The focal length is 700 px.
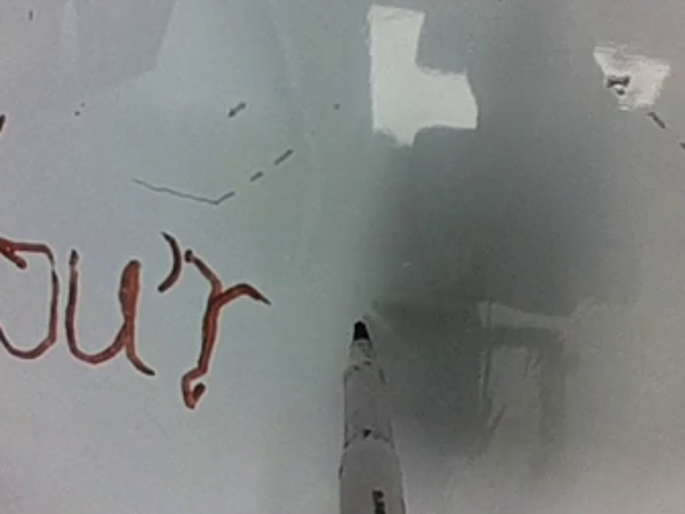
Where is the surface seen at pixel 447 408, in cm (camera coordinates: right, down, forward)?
(2.4, 3.5, 15.8)

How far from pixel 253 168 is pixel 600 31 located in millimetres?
77

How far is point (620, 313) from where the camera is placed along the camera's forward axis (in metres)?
0.14

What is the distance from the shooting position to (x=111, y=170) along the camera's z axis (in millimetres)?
160

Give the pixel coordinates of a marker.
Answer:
(367, 484)

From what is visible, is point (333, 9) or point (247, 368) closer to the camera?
point (333, 9)

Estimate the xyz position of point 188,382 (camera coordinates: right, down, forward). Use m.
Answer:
(-0.039, 0.032, 0.175)

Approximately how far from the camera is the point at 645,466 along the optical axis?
0.15m

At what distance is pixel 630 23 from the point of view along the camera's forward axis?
0.12 metres

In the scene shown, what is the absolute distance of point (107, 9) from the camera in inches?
5.75

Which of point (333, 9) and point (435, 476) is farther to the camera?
point (435, 476)

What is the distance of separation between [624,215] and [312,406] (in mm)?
85

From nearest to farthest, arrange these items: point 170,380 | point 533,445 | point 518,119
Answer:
point 518,119
point 533,445
point 170,380

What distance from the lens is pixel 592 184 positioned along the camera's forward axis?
0.13 meters

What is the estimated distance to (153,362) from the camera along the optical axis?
177 mm

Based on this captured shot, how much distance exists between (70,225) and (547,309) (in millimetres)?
116

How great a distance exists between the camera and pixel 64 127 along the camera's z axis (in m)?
0.16

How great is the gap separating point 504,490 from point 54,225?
131mm
